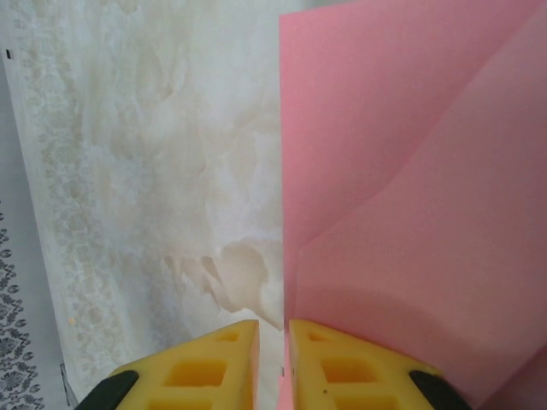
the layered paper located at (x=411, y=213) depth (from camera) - 6.6 centimeters.
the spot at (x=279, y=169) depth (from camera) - 9.3 centimeters.
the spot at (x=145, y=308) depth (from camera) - 19.4 centimeters.
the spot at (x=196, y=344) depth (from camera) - 7.5 centimeters.
